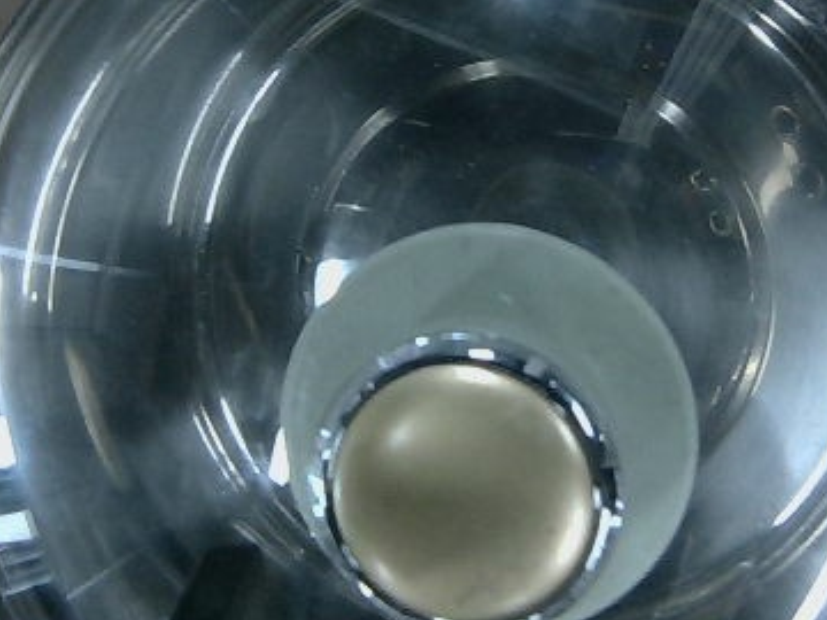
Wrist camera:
Q: The pot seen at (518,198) sideways from the fingers: how far, in inches?
A: Left by 0.2 inches
Q: Camera distance of the pot?
[A] 49.3 inches
[B] 24.3 inches
[C] 12.0 inches
[D] 100.0 inches
A: C
Q: State the up/down offset of the pot from the gripper's pointing line in the end effector's frame.
[A] down by 1.4 inches
[B] up by 1.4 inches
A: B
